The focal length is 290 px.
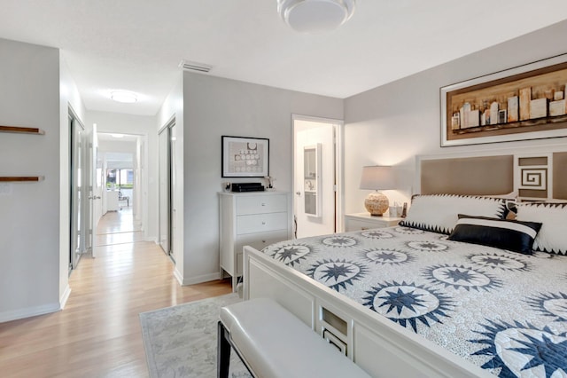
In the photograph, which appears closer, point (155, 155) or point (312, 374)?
point (312, 374)

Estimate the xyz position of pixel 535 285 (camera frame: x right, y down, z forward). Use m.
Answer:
(1.09, 0.42, 1.25)

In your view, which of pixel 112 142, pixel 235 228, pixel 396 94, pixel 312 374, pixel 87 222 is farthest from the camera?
pixel 112 142

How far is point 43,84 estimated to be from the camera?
8.41 feet

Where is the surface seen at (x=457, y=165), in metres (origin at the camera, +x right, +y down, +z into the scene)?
(1.75, -0.24, 2.91)

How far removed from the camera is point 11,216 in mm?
2480

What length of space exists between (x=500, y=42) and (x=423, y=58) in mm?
620

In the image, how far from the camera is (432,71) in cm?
315

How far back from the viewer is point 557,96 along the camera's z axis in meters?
2.27

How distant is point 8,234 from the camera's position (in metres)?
2.47

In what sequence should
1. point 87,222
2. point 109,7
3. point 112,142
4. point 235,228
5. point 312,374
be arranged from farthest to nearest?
point 112,142 > point 87,222 > point 235,228 > point 109,7 > point 312,374

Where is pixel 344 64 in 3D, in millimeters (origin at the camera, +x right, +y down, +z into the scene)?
(637, -1307, 3035)

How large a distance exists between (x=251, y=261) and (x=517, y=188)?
231 centimetres

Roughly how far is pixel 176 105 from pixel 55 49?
47.2 inches

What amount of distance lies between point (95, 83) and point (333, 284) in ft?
12.4

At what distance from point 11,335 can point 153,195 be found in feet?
10.7

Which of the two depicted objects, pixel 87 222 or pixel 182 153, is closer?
pixel 182 153

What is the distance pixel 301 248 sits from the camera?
190 centimetres

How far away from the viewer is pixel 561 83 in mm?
2244

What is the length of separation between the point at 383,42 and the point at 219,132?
1946 millimetres

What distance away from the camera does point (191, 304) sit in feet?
8.93

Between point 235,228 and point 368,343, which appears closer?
point 368,343

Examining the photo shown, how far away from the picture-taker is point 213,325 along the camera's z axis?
236 cm
